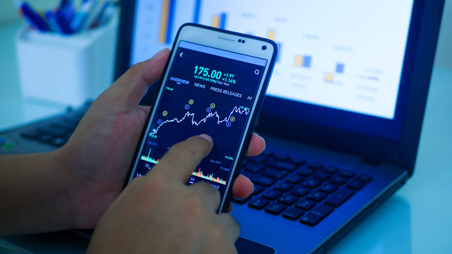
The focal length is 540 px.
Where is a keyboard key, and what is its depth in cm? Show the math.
Location: (317, 214)
Edges: (302, 223), (332, 207)
Size in the image = √((332 - 302)² + (223 - 207)²) = 34 px
Actual size ≈ 2.6 cm
Depth = focal length × actual size / size in the image = 540 × 2.6 / 34 = 41.3 cm
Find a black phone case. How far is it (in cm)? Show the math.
Location: (251, 119)
Edges: (125, 186), (250, 35)
Size in the image = √((250 - 125)² + (186 - 35)²) = 196 px
Actual size ≈ 15.6 cm
Depth = focal length × actual size / size in the image = 540 × 15.6 / 196 = 43.0 cm
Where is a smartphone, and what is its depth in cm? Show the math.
Location: (208, 101)
Edges: (188, 182), (235, 32)
Size in the image = √((235 - 188)² + (182 - 32)²) = 157 px
Actual size ≈ 12.8 cm
Depth = focal length × actual size / size in the image = 540 × 12.8 / 157 = 44.0 cm
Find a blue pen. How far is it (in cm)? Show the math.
Location: (35, 18)
Edges: (22, 4), (47, 30)
Size in the image = √((47 - 22)² + (30 - 4)²) = 36 px
Actual size ≈ 4.8 cm
Depth = focal length × actual size / size in the image = 540 × 4.8 / 36 = 72.0 cm
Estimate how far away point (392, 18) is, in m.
0.496
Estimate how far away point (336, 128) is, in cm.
53.9
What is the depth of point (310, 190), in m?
0.456
